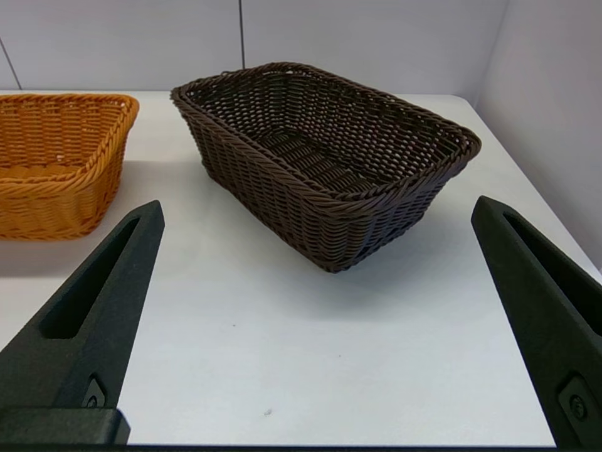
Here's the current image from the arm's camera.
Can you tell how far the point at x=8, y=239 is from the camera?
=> 16 in
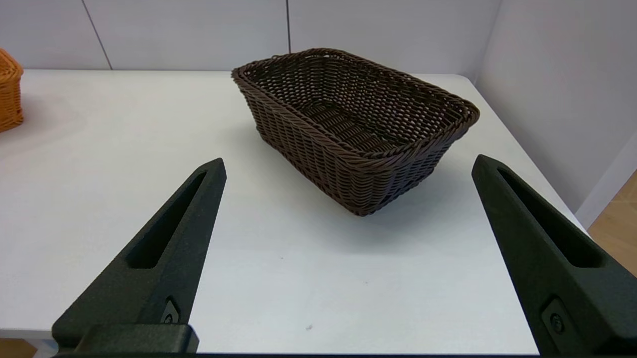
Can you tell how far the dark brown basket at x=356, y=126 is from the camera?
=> 24 in
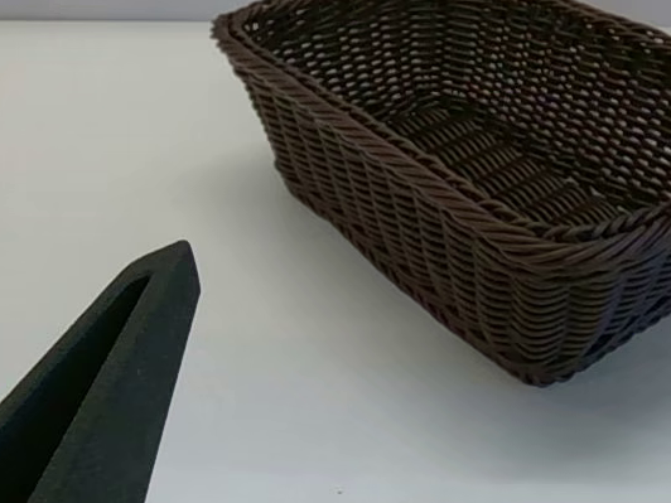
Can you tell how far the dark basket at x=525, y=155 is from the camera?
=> 24 in
